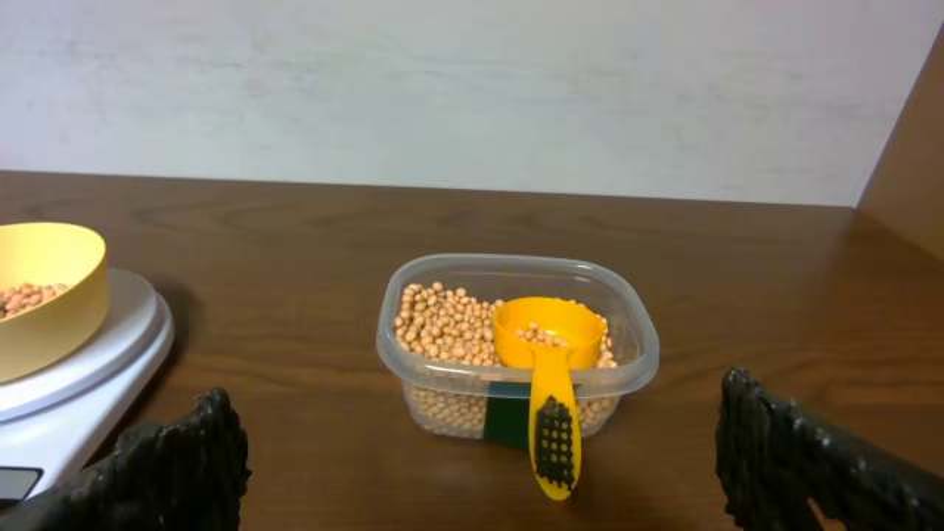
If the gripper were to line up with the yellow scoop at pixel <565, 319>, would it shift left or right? The yellow scoop at pixel <565, 319>? right.
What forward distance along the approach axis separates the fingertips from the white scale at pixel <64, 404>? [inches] Around 5.4 in forward.
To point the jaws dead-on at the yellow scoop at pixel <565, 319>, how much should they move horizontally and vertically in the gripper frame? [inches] The gripper should go 2.5 in to the right and 3.6 in down.
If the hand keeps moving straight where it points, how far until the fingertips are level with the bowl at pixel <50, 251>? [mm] That'd be 216 mm.
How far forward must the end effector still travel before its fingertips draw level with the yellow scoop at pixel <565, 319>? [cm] Around 19.8 cm to go.
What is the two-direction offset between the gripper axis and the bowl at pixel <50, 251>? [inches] The in-plane displacement from the gripper axis to the bowl at pixel <50, 251> amounts to 11.0 in to the left and 2.1 in down.
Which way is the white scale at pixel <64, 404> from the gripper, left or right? Left.
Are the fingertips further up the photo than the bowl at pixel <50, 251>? No.
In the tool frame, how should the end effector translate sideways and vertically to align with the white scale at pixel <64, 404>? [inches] The alignment correction needed for the white scale at pixel <64, 404> in gripper coordinates is 9.0 in to the left and 4.4 in down.
